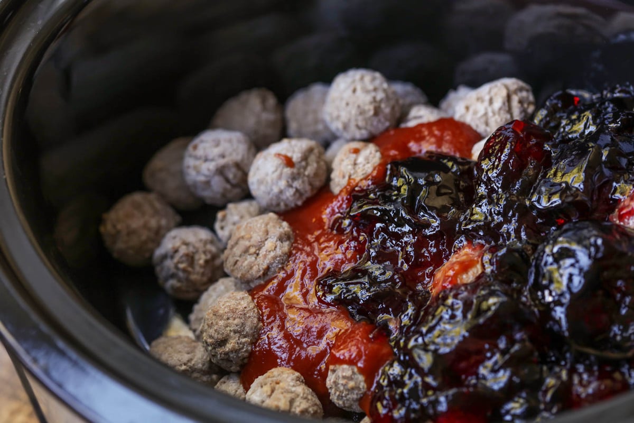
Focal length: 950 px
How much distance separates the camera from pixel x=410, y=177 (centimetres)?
29.2
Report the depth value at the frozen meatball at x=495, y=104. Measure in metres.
0.316
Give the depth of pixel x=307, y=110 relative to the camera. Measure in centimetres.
35.5
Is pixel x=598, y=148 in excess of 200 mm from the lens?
Yes
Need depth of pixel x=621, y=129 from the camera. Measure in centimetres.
28.6
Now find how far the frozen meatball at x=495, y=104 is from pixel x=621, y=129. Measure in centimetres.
4.5
